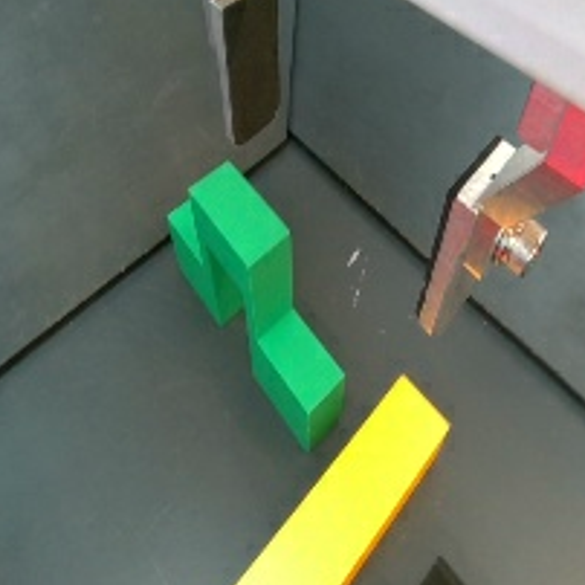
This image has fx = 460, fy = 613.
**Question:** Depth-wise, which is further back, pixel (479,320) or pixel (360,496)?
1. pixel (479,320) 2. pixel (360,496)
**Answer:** 1. pixel (479,320)

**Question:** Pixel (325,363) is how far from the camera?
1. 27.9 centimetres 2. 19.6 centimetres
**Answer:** 1. 27.9 centimetres

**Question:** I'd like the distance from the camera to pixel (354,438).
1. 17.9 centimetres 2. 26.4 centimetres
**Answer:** 2. 26.4 centimetres

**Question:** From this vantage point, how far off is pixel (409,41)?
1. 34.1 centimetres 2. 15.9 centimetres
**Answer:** 1. 34.1 centimetres

